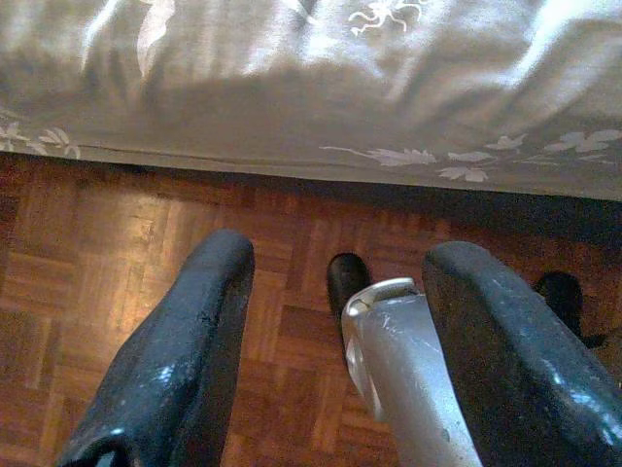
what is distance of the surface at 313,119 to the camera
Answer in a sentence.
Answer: It's roughly 29 cm from the lens.
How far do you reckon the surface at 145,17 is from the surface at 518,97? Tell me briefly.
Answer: Best guess: 24 cm.
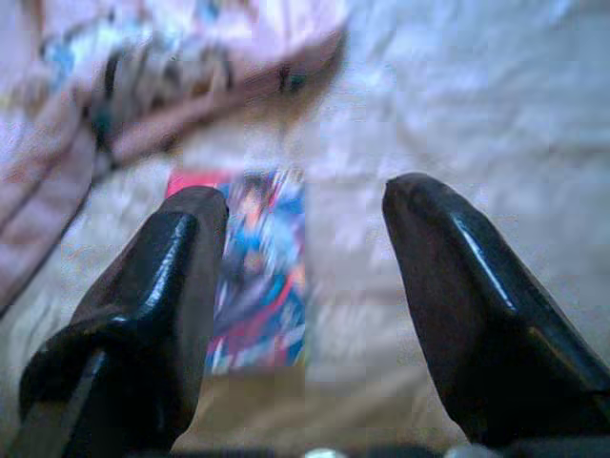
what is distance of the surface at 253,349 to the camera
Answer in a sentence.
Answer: It's roughly 31 cm from the lens.
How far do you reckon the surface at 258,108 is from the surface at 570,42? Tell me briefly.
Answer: Best guess: 46 cm.
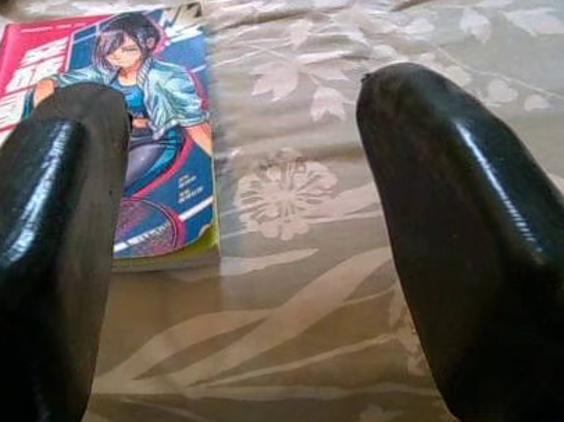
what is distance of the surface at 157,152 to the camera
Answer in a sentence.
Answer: It's roughly 32 cm from the lens.
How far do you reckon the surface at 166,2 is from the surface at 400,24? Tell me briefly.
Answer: Best guess: 18 cm.
